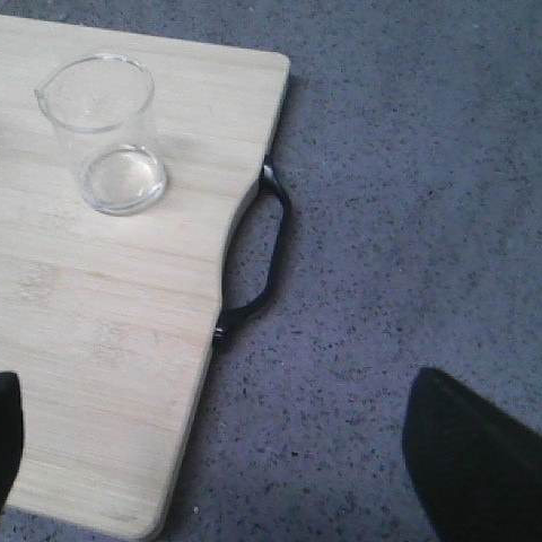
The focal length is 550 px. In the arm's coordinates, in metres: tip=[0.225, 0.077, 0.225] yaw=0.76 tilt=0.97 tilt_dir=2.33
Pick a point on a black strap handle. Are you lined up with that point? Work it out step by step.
Black strap handle: pixel (230, 318)
Spot straight below the gripper: (230, 515)
Gap right in the image ≈ 0.002 m
Gap up in the image ≈ 0.076 m
Image right, in the arm's axes = (cos(yaw), sin(yaw)) = (cos(0.76), sin(0.76)) = (0.725, 0.689)
Image up, in the arm's axes = (-sin(yaw), cos(yaw)) = (-0.689, 0.725)
Move = gap right × image right + gap up × image up = 0.002 × (0.725, 0.689) + 0.076 × (-0.689, 0.725) = (-0.051, 0.056) m
New position = tip + move = (0.225, 0.077) + (-0.051, 0.056) = (0.174, 0.133) m
Length of the move = √((-0.051)² + 0.056²) = 0.076 m
Lined up (within 0.02 m)? 0.076 ≥ 0.02, so no
